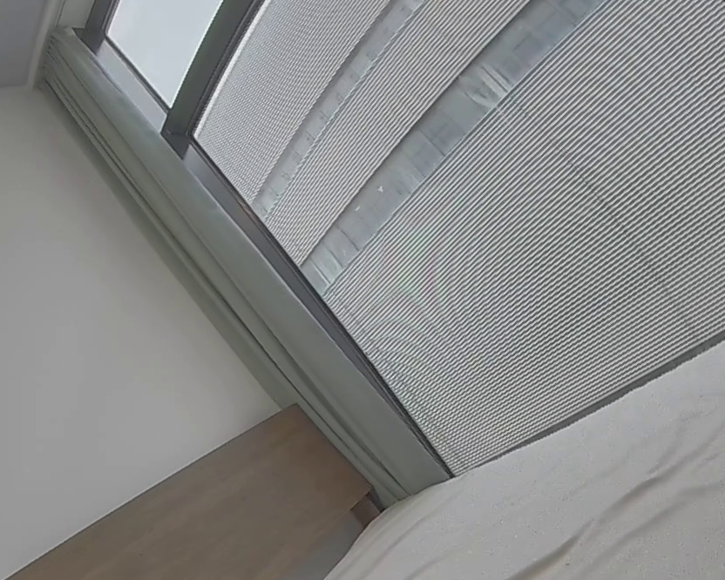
Q1. Find the real distance, not the image one, between the spot at pixel (281, 182) and the spot at pixel (495, 360). Give it in m. Leave out the unit.
A1. 0.90

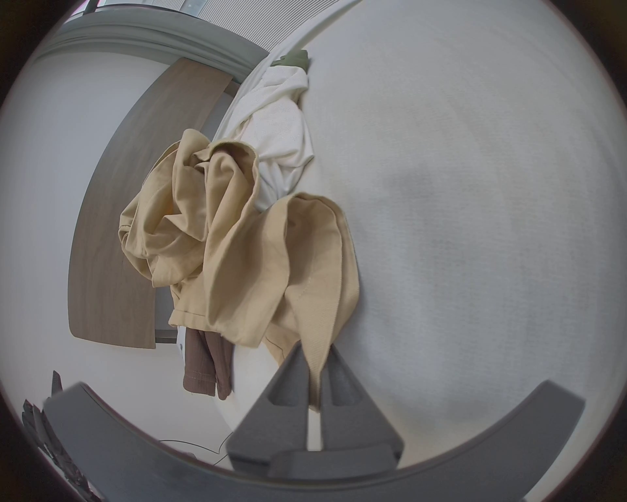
Q2. Find the real distance, not the image one, between the spot at pixel (166, 305) and the spot at pixel (203, 210). Give it in m. Leave out the unit.
A2. 0.69

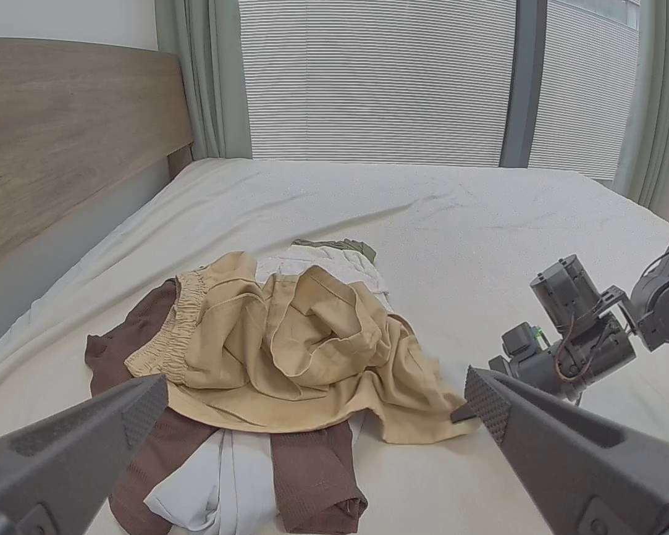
Q3. Find the real distance, not the image one, between the spot at pixel (294, 65) and the spot at pixel (239, 433). Give it in m. Leave out the unit.
A3. 1.43

